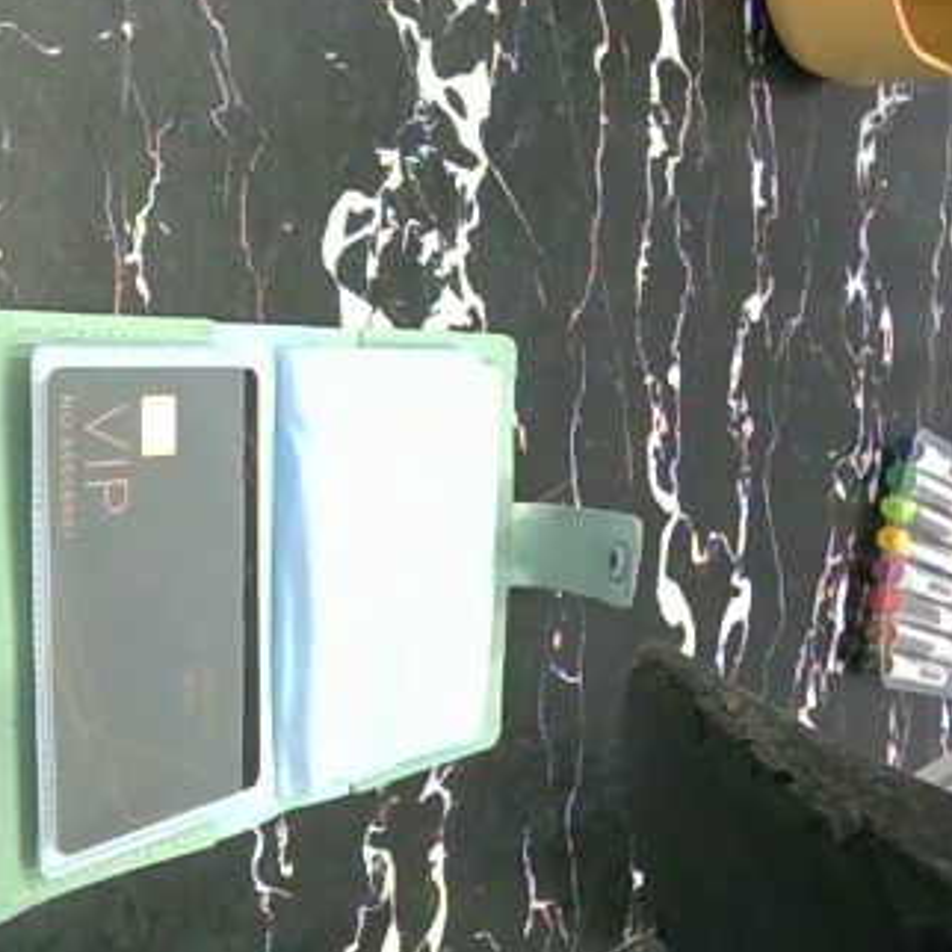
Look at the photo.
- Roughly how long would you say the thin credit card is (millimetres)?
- About 86 mm.
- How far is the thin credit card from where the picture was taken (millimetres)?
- About 234 mm.
